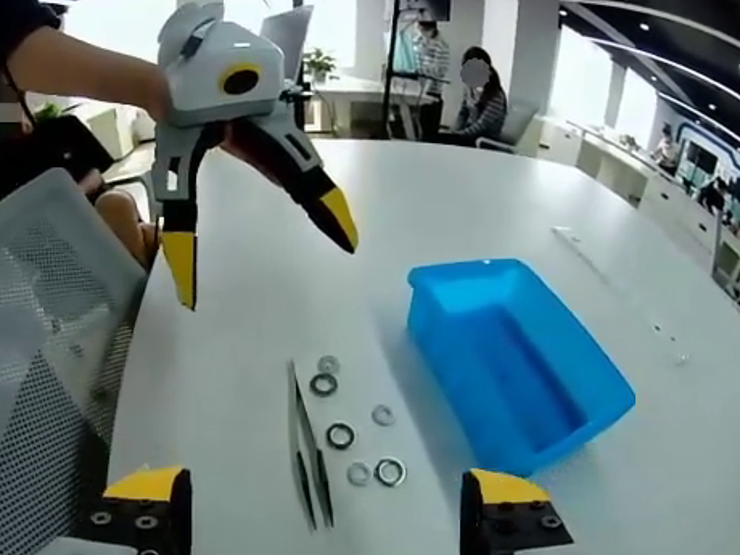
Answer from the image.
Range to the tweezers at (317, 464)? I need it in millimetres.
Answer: 174 millimetres.
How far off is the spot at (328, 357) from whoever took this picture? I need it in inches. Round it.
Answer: 10 inches.
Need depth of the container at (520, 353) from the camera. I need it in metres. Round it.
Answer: 0.27 metres.
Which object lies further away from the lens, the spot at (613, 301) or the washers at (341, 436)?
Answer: The spot at (613, 301).
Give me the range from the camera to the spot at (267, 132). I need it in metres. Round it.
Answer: 0.23 metres.
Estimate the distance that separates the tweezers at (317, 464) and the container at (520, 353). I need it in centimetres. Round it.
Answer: 19 centimetres.
